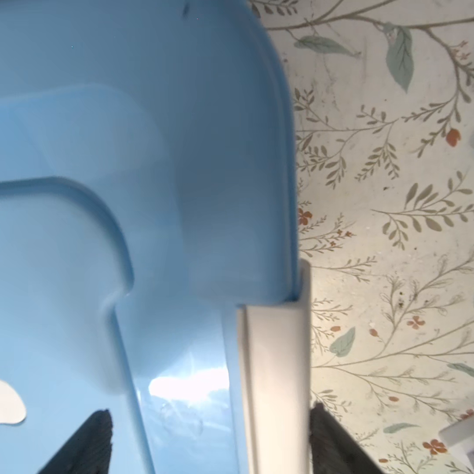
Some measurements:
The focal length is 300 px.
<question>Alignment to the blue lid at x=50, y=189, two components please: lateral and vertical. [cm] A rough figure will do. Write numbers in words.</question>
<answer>Left: four centimetres and up: seven centimetres.</answer>
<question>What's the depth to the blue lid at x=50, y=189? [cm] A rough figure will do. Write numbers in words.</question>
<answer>Eight centimetres.</answer>
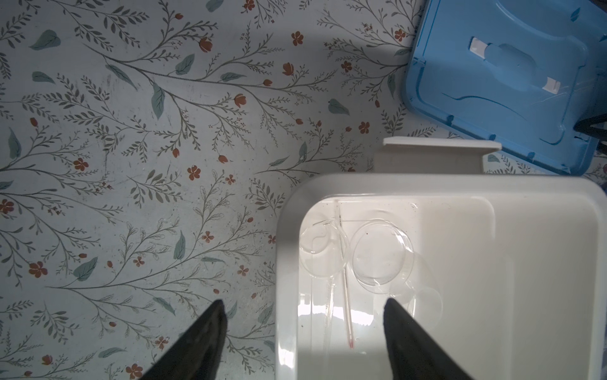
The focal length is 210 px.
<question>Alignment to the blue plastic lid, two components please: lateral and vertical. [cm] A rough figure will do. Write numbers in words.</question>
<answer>Right: thirty-one centimetres and up: nine centimetres.</answer>
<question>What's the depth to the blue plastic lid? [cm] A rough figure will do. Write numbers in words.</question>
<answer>Thirty-two centimetres.</answer>
